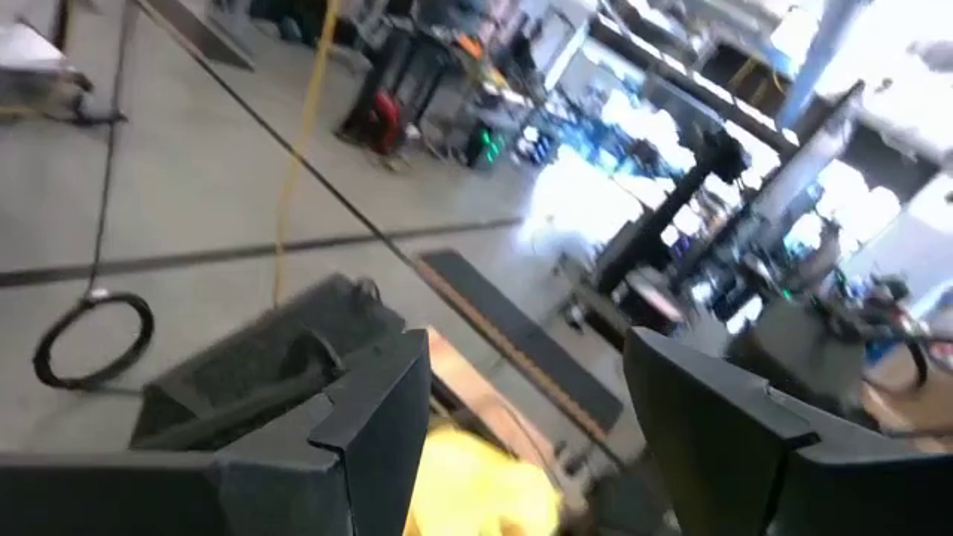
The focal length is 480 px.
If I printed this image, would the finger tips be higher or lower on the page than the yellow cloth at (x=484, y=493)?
Higher
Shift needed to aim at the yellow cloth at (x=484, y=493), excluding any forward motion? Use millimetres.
Left 7 millimeters, down 300 millimeters
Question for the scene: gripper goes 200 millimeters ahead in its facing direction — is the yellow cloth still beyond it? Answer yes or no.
Yes
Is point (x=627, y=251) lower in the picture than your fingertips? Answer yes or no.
No
